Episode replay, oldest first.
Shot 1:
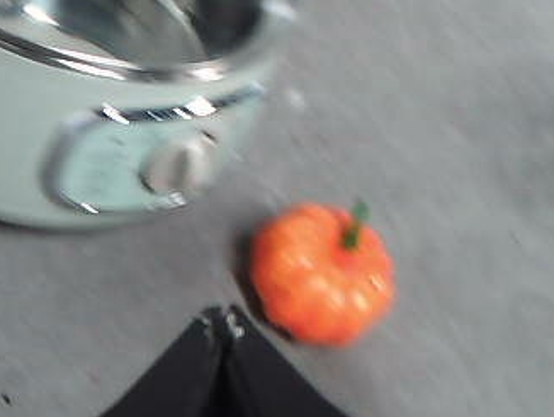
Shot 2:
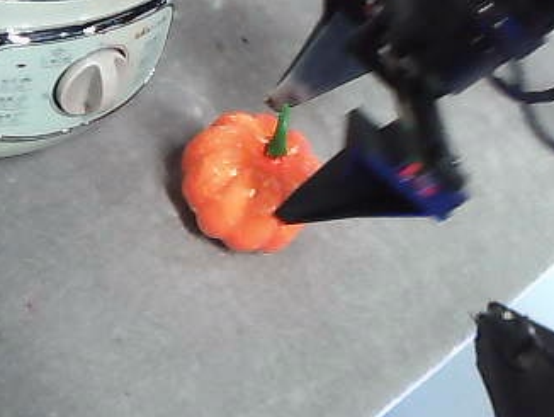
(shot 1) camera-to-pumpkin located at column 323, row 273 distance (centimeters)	43.6
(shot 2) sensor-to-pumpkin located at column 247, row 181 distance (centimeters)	43.0
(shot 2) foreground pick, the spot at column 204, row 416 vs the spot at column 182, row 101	spot at column 204, row 416
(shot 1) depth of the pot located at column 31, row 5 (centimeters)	50.4
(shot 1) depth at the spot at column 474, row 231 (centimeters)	57.9
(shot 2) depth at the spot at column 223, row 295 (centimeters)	43.4
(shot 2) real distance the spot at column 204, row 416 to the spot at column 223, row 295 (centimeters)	7.0
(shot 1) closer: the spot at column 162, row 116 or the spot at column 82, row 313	spot at column 162, row 116
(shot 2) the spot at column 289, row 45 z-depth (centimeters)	57.3
